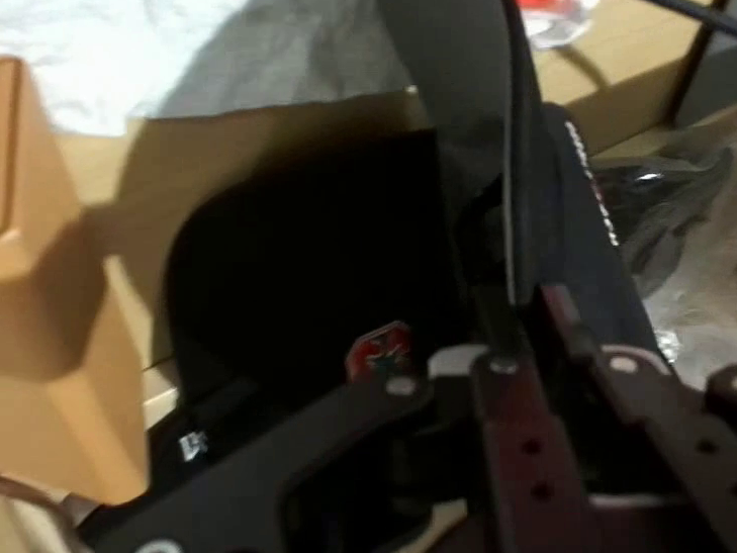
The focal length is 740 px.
Could you estimate how far pixel 616,19 is from the camera? Answer in a sentence.
Answer:
From the look of it, pixel 616,19 is 36.9 cm from the camera.
Could you estimate how far pixel 131,231 is from the camera? Answer in a sentence.
Answer:
From the look of it, pixel 131,231 is 27.6 cm from the camera.
Could you estimate how far pixel 87,547 is from the camera? Answer in a sentence.
Answer:
From the look of it, pixel 87,547 is 38.6 cm from the camera.
Could you estimate how far pixel 573,81 is from the camera? Answer in a sentence.
Answer:
From the look of it, pixel 573,81 is 38.7 cm from the camera.
Could you estimate how far pixel 620,54 is from the camera? Answer in a sentence.
Answer:
From the look of it, pixel 620,54 is 39.5 cm from the camera.
Could you estimate how far pixel 99,481 is from the camera? Answer in a sentence.
Answer:
From the look of it, pixel 99,481 is 26.6 cm from the camera.
what is distance between pixel 620,54 and pixel 87,547
Answer in a sentence.
Answer:
A straight line from pixel 620,54 to pixel 87,547 would be 38.1 cm long.
How far is pixel 183,175 from me, looking through this camera? Answer in a sentence.
Answer:
Pixel 183,175 appears at a camera distance of 27.1 cm.
